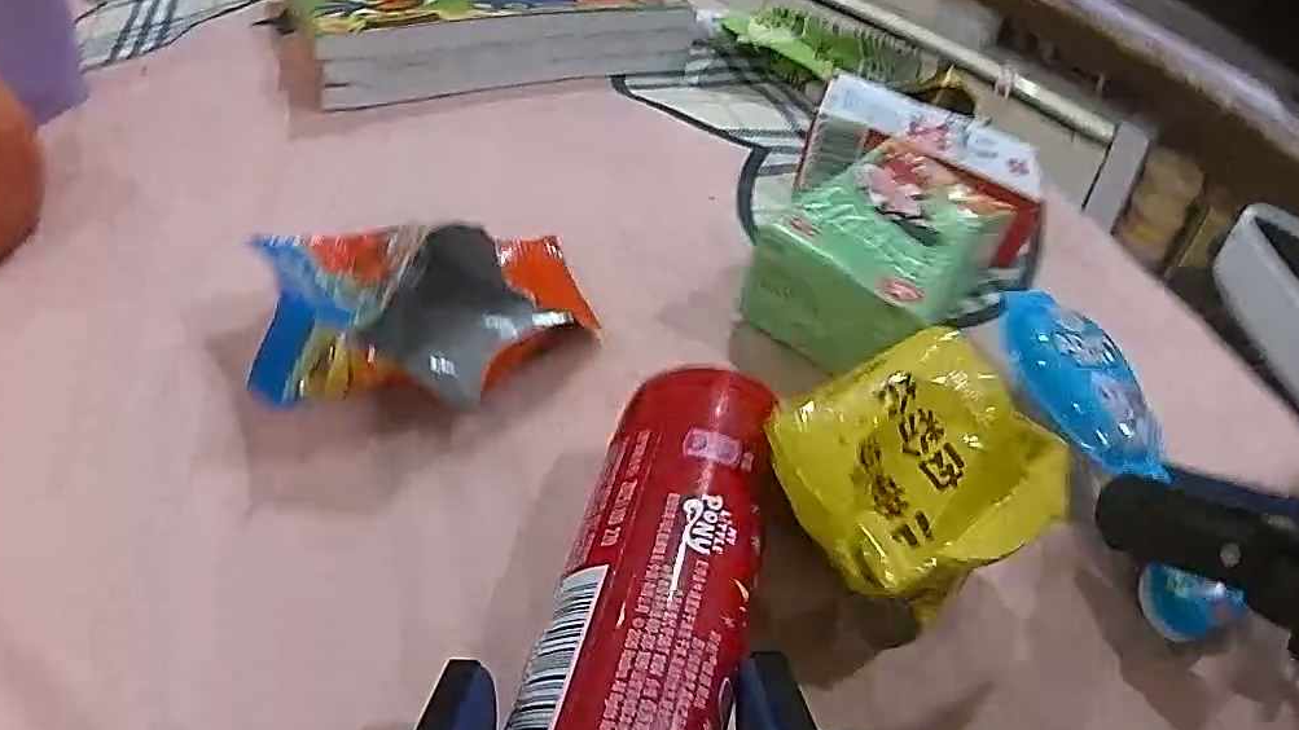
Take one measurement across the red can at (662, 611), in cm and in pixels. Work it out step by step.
Real size: about 2.9 cm
Edges: (558, 586), (747, 632)
Size in pixels = sqrt((747 - 558)^2 + (632 - 586)^2) = 195 px
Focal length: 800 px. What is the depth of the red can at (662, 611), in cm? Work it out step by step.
Depth = focal length * real size / size in pixels = 800 * 2.9 / 195 = 11.9 cm
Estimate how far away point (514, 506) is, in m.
0.17
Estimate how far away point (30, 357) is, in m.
0.18
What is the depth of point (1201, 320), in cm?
25.3
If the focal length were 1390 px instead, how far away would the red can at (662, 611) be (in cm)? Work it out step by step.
Depth = focal length * real size / size in pixels = 1390 * 2.9 / 195 = 20.7 cm
